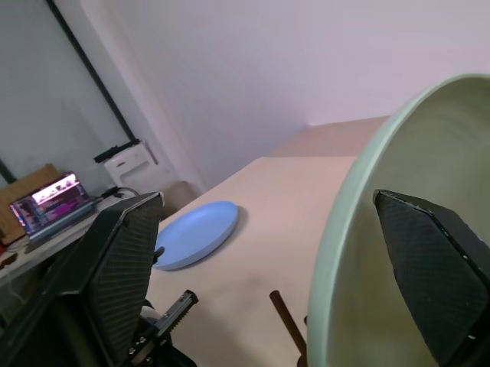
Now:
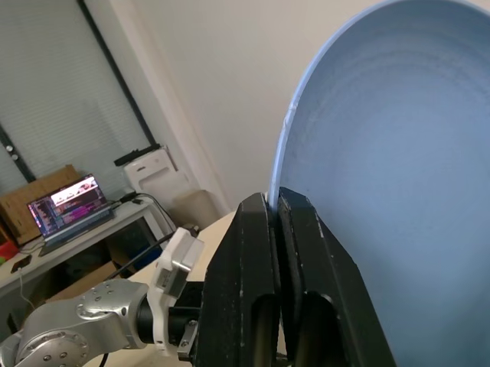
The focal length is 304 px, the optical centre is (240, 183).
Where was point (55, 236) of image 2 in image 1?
[39, 234]
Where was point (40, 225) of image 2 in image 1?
[23, 224]
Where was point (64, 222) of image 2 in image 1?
[48, 219]
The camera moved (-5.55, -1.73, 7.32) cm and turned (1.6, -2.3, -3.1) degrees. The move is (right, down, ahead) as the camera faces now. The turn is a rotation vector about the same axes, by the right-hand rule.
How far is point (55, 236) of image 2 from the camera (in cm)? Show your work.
In image 1: (39, 234)
Lens distortion: small
Corrected for the turn = (39, 234) rotated by (-1.6, 2.3, 3.1) degrees = (53, 231)
Shift in y = 231 - 236 = -5 px, too small to triangulate
Estimated depth: about 140.2 cm
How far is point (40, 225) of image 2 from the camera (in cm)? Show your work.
In image 1: (23, 224)
Lens distortion: small
Corrected for the turn = (23, 224) rotated by (-1.6, 2.3, 3.1) degrees = (38, 220)
Shift in y = 220 - 225 = -5 px, too small to triangulate
Estimated depth: about 143.4 cm
